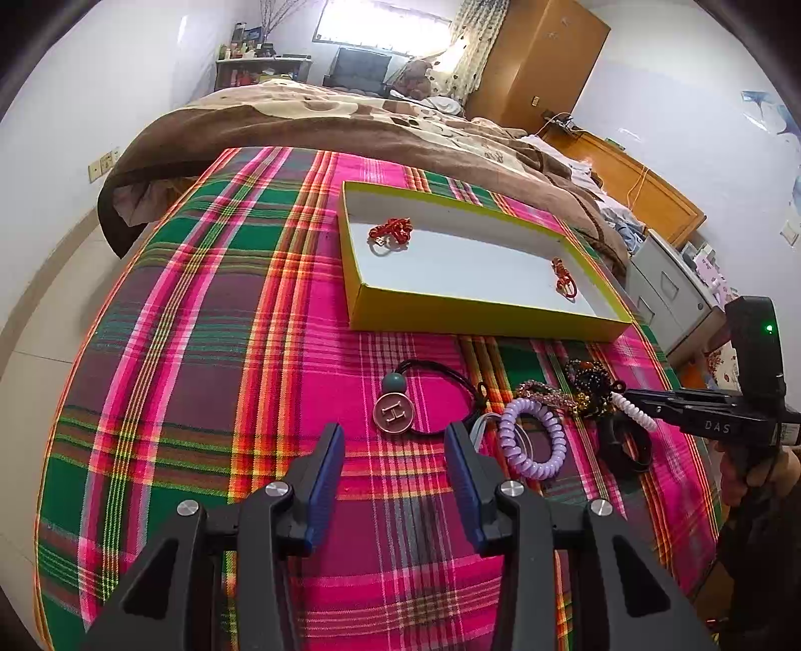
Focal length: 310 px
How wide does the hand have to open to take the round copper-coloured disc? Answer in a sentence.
From the image, the width of the round copper-coloured disc is estimated at 0.020 m.
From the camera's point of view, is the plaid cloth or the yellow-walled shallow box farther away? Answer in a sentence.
Out of the yellow-walled shallow box and the plaid cloth, the one further from the camera is the yellow-walled shallow box.
